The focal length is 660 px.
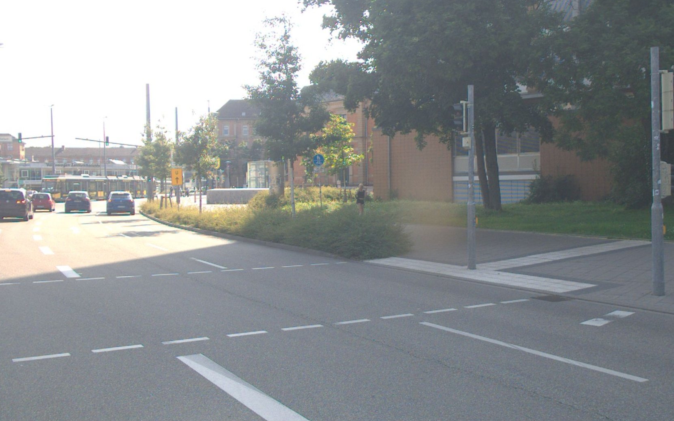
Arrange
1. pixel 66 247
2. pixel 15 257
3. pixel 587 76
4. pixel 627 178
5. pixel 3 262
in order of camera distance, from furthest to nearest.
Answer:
pixel 627 178
pixel 66 247
pixel 587 76
pixel 15 257
pixel 3 262

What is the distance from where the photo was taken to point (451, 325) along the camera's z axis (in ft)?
25.8

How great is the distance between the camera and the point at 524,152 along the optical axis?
36.1 metres

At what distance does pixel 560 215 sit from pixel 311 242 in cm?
1021

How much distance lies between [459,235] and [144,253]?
29.0 feet

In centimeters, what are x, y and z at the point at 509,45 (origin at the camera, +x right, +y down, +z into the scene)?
(490, -447, 1847)

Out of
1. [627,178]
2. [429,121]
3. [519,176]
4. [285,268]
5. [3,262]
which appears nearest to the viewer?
[285,268]

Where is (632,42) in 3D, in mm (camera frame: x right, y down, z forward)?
(7683, -4163, 16790)

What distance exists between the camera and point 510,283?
1122 centimetres

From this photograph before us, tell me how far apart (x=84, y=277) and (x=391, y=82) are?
45.5 ft

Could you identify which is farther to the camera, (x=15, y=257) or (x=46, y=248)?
(x=46, y=248)

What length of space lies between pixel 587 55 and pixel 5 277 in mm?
15197

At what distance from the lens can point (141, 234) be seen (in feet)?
86.9

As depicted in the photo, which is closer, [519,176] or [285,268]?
[285,268]

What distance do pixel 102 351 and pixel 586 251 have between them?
37.0 ft

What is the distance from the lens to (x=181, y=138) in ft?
99.9

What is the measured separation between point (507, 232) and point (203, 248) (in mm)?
8976

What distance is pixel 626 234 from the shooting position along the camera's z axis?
55.3 ft

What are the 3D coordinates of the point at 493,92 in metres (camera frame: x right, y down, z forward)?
(4.80, -3.47, 19.99)

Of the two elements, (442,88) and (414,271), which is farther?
(442,88)

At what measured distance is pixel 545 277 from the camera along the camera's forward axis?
11697mm

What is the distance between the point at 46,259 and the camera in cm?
1614

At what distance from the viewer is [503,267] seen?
1299 centimetres
